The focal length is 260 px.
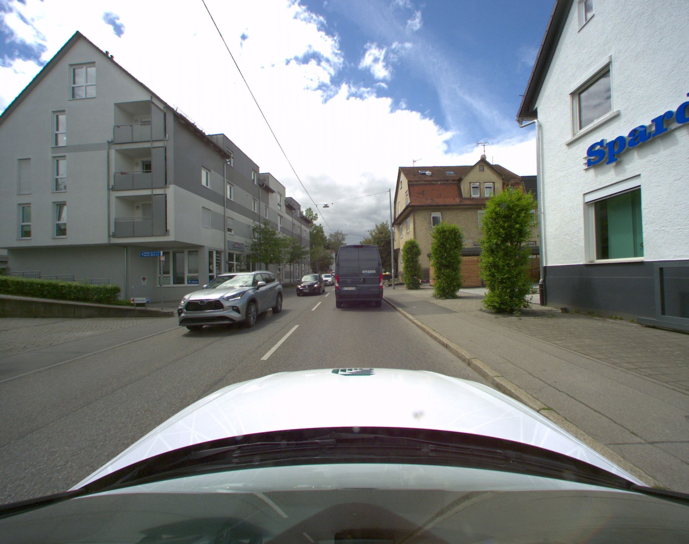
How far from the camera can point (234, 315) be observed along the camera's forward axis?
7218 millimetres

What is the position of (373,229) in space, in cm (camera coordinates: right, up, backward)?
(385, 649, -4105)

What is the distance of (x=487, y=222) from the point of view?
25.8 feet

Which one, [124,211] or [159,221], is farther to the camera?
[124,211]

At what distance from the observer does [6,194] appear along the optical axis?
54.9ft

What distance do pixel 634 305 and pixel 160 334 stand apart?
12.2m

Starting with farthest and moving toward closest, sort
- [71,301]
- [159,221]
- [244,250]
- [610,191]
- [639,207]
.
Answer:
[244,250] → [159,221] → [71,301] → [610,191] → [639,207]

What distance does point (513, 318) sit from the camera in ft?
22.7

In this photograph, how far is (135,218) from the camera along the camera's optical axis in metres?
17.1

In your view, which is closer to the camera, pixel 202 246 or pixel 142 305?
pixel 142 305

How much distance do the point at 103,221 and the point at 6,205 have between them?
712cm

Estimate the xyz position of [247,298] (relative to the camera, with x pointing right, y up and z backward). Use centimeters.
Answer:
(-300, -81, -760)

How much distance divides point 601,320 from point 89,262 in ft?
84.4

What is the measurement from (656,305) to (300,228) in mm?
39957

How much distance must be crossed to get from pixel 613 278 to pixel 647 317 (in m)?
1.12

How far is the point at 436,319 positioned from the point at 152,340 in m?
7.60

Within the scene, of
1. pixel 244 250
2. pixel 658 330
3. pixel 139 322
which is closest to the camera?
pixel 658 330

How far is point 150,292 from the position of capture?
1821cm

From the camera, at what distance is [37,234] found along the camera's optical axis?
646 inches

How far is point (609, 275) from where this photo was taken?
662cm

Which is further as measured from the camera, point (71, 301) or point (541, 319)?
point (71, 301)

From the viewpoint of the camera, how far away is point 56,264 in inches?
682

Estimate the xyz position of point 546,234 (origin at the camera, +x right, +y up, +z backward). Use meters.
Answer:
(6.68, 1.22, -8.73)
